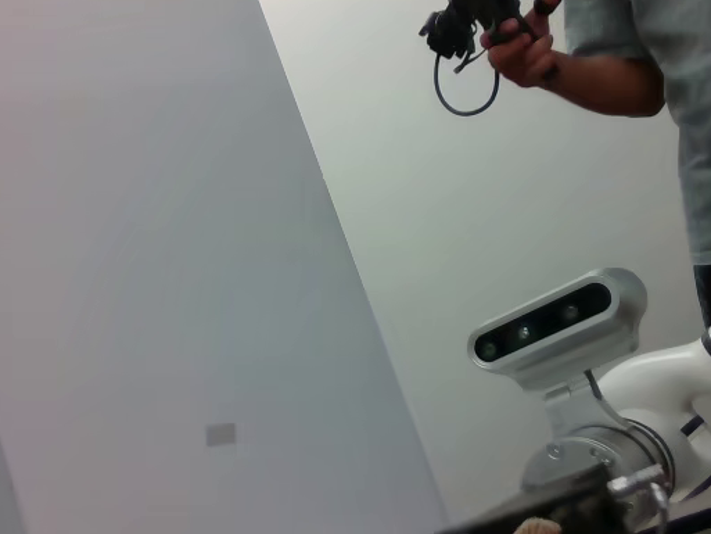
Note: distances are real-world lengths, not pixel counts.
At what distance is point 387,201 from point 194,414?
1679 millimetres

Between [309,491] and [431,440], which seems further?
[431,440]

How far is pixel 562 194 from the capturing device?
2.423 metres

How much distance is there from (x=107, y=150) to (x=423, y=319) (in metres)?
1.694

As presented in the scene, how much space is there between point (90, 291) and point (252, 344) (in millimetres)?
178

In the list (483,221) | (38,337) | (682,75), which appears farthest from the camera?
(483,221)

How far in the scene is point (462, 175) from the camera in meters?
2.419

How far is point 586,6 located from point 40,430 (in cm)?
84.2

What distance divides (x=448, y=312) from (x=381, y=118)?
1.956 feet

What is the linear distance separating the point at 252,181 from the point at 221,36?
0.171m

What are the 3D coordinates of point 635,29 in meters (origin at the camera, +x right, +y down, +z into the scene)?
(0.355, -0.303, 1.098)

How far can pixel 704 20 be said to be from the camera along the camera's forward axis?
99.6cm

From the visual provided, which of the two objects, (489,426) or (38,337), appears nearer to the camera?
(38,337)

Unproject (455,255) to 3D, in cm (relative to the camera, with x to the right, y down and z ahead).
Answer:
(28.6, -3.2, 244.1)

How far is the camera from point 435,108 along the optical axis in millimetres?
2381

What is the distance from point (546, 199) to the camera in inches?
95.14

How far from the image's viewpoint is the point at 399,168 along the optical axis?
2466 mm

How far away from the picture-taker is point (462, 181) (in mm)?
2421

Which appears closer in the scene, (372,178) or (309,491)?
(309,491)

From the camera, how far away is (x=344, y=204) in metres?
2.565

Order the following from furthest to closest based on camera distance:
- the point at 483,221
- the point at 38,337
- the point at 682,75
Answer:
the point at 483,221 → the point at 682,75 → the point at 38,337

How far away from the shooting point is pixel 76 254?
2.829 ft

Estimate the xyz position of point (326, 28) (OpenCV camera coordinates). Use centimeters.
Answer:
(-8.5, -70.0, 246.4)
